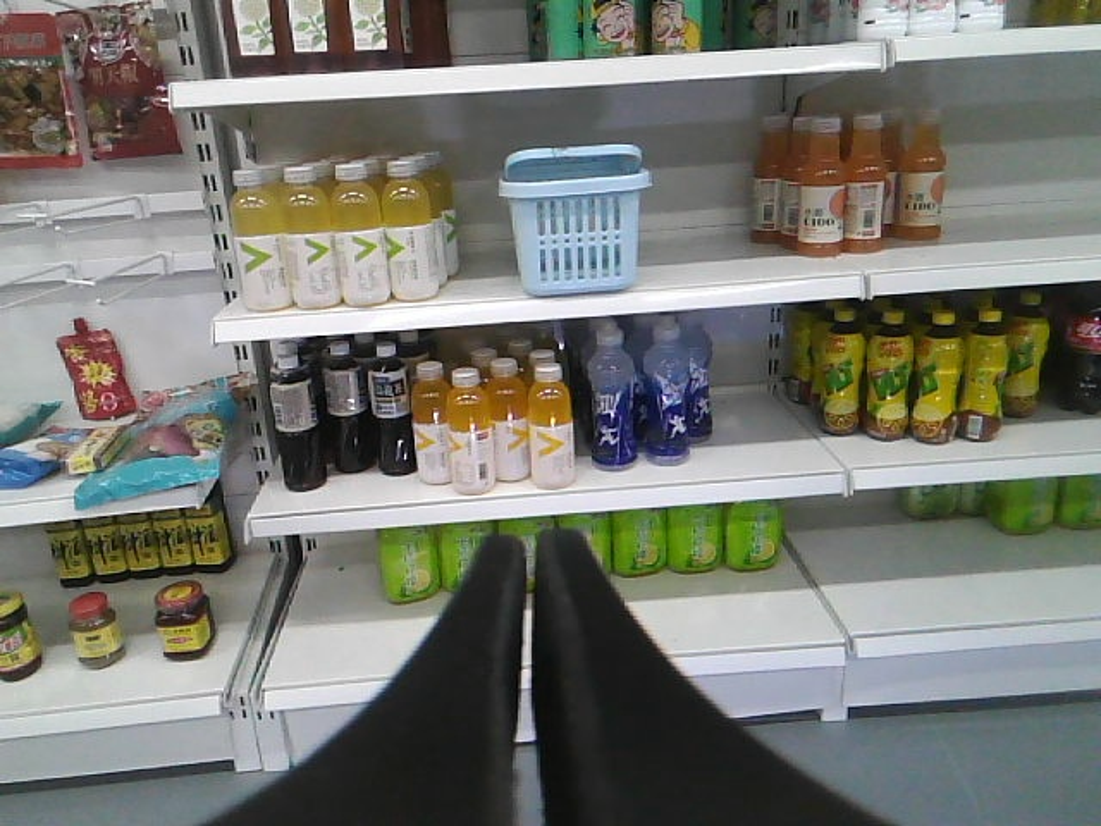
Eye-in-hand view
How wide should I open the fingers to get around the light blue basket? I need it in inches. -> About 6.3 inches.
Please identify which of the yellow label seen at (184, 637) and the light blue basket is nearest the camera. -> The light blue basket.
